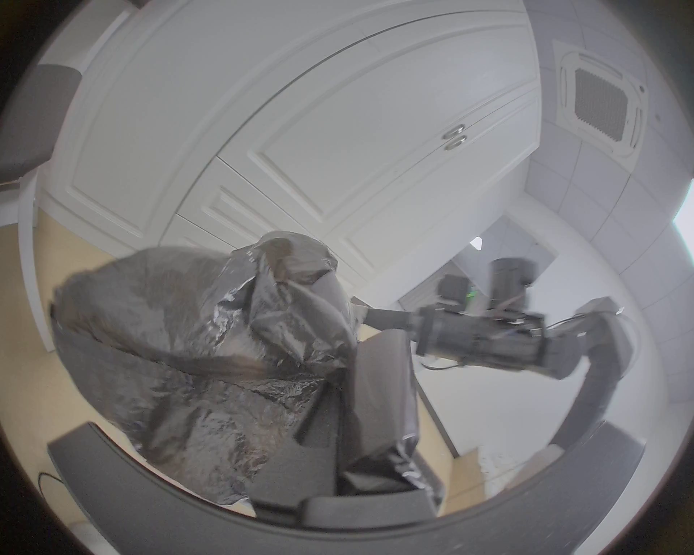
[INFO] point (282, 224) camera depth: 20.7 inches
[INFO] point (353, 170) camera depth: 19.2 inches
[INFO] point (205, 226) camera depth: 16.7 inches
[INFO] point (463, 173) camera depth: 24.7 inches
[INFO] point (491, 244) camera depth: 132.5 inches
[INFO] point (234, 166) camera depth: 14.1 inches
